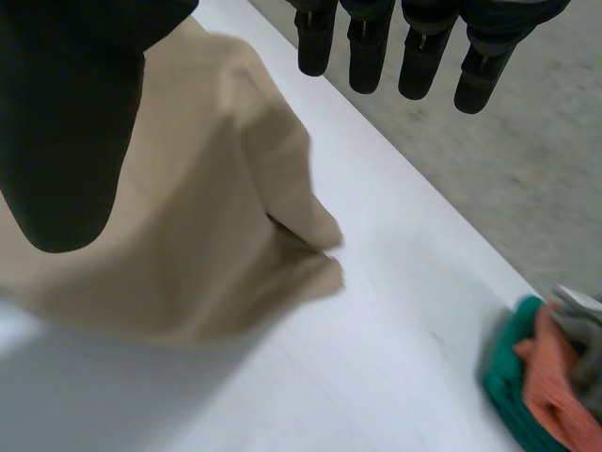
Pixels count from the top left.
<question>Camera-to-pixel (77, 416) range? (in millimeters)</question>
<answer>about 159 millimetres</answer>
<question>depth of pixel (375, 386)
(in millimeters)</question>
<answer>about 276 millimetres</answer>
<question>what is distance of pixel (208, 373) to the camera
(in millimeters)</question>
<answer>about 204 millimetres</answer>
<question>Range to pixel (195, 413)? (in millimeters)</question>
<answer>about 187 millimetres</answer>
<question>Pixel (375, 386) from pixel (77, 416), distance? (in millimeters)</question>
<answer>about 197 millimetres</answer>
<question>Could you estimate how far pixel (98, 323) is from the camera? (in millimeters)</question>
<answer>about 176 millimetres</answer>
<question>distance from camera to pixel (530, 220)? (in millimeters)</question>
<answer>about 665 millimetres</answer>
